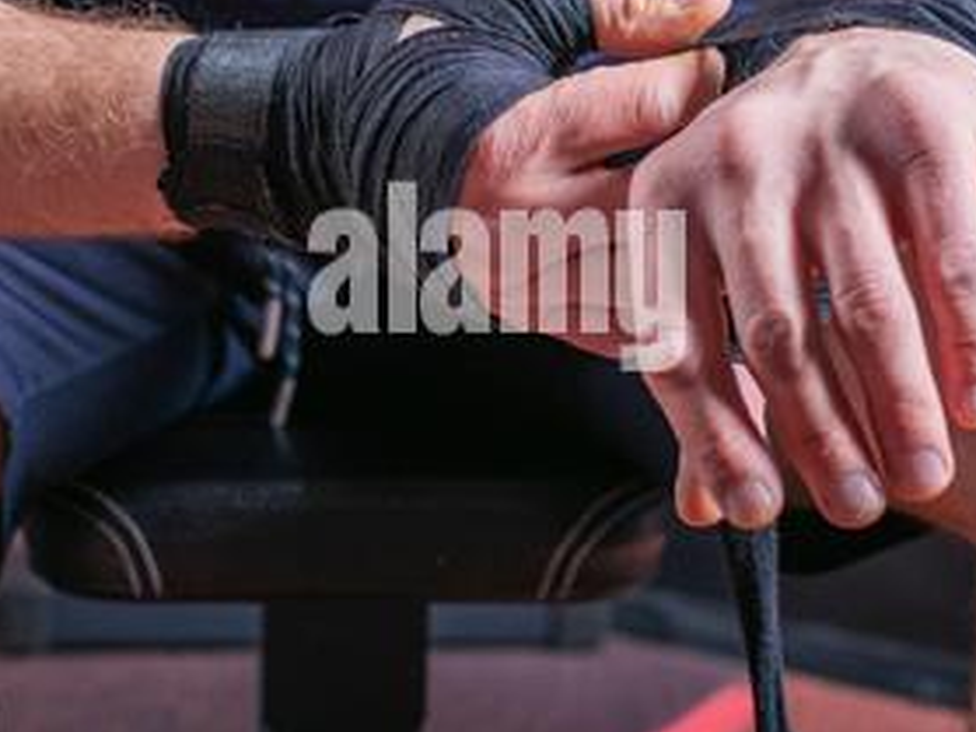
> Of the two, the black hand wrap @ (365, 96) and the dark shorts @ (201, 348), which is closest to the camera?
the black hand wrap
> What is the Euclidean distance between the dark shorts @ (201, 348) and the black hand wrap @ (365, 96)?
about 27.8 cm
